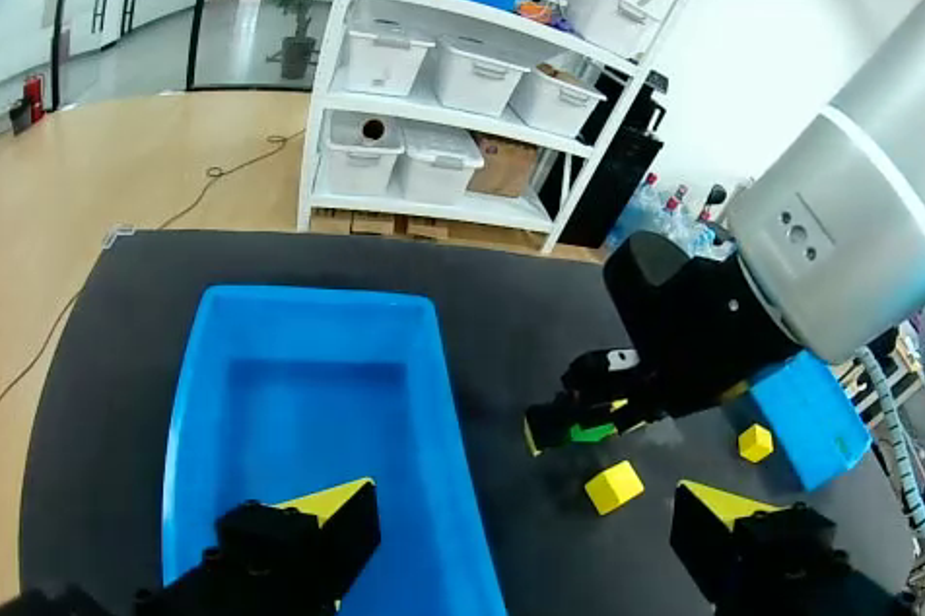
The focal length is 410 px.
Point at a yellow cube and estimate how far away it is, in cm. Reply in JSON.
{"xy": [615, 484], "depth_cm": 30.2}
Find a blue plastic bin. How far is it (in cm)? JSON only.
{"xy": [313, 391], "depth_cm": 28.0}
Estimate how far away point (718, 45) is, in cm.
163.2
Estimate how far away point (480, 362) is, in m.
0.369
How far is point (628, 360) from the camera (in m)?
0.225
